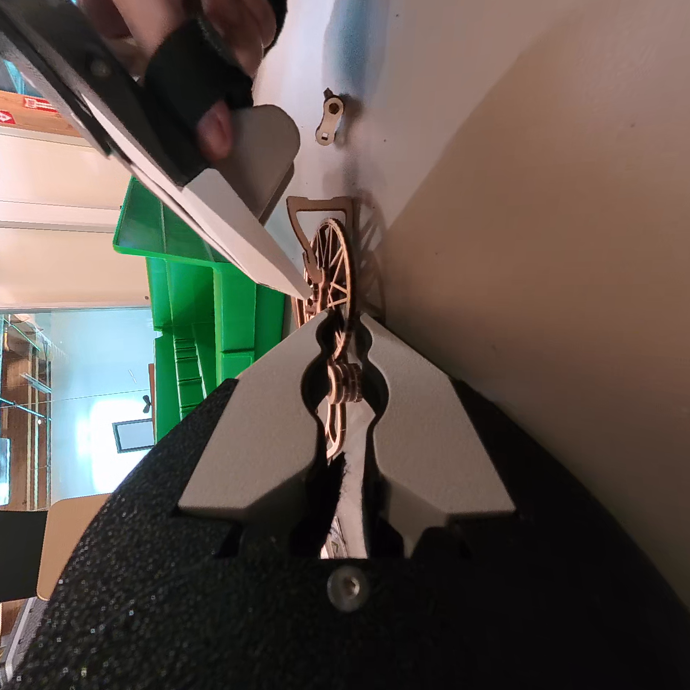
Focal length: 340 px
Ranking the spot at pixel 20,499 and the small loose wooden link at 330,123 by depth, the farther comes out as the spot at pixel 20,499.
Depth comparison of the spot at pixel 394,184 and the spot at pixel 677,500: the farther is the spot at pixel 394,184.
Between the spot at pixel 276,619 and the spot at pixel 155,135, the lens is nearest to the spot at pixel 276,619.
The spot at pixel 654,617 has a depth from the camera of 63 millimetres.
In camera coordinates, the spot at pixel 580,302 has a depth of 72 millimetres.
